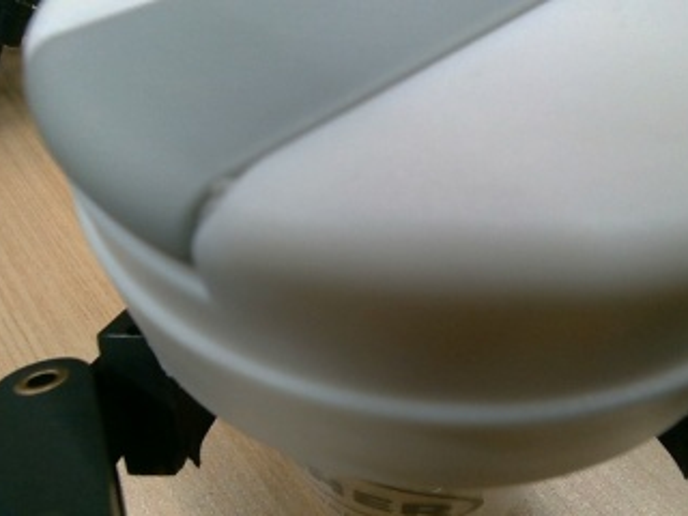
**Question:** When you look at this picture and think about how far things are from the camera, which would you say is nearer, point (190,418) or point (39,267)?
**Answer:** Point (190,418)

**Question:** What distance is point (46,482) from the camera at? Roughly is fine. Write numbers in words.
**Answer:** Five centimetres

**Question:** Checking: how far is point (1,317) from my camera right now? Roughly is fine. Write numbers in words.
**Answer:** Seventeen centimetres

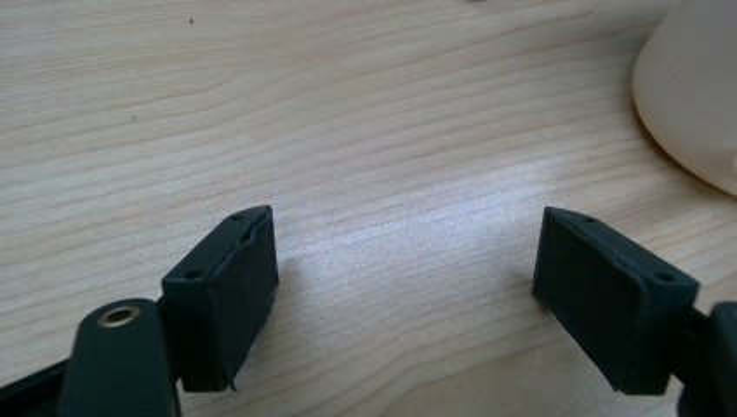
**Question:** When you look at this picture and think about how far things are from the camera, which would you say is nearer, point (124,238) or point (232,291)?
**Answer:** Point (232,291)

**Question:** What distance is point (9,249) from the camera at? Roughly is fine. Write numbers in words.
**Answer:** Eleven centimetres

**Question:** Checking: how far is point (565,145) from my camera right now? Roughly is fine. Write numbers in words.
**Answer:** Thirteen centimetres

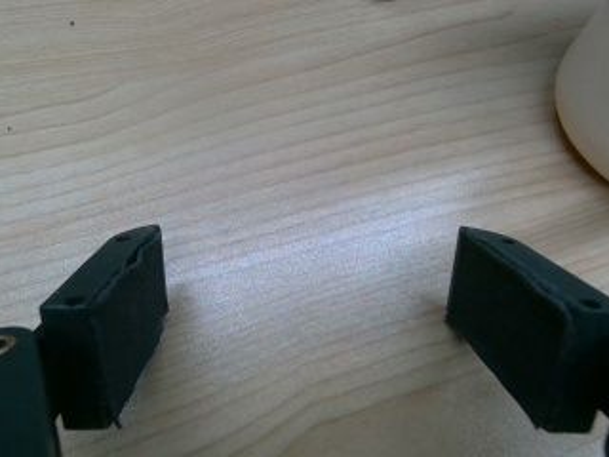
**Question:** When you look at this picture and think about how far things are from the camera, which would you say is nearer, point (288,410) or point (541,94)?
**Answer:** Point (288,410)

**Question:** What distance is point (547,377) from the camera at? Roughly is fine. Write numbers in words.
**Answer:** Seven centimetres

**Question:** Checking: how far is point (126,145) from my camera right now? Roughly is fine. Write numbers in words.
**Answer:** Thirteen centimetres

